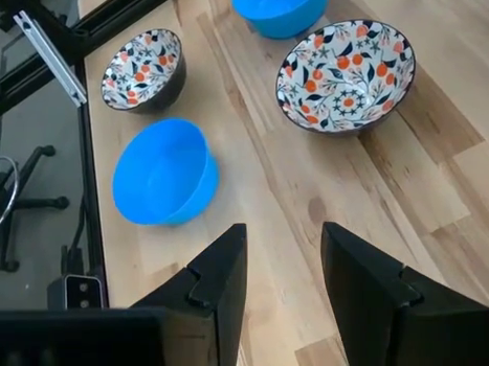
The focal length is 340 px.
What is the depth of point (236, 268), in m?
0.076
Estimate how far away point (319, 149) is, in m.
0.342
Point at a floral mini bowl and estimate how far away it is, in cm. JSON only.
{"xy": [346, 76], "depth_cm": 34.6}
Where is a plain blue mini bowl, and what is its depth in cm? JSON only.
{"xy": [167, 173], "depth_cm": 40.7}
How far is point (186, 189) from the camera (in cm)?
38.7
